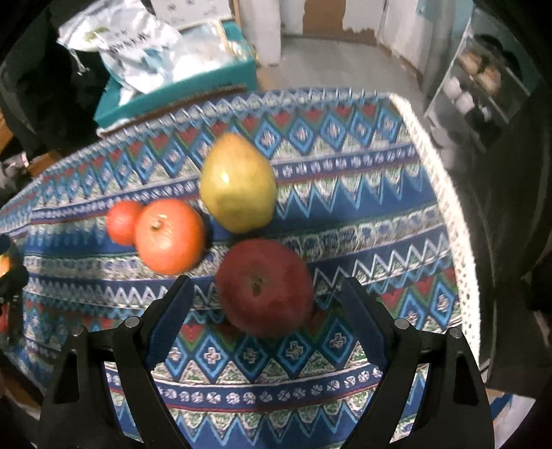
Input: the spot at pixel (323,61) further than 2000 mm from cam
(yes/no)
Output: no
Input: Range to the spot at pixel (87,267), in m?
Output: 0.184 m
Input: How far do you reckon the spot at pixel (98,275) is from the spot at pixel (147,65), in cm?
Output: 42.0 cm
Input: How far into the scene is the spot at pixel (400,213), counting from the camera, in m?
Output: 0.175 m
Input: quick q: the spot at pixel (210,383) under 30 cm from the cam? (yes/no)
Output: yes
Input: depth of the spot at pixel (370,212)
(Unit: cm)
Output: 18.4 cm
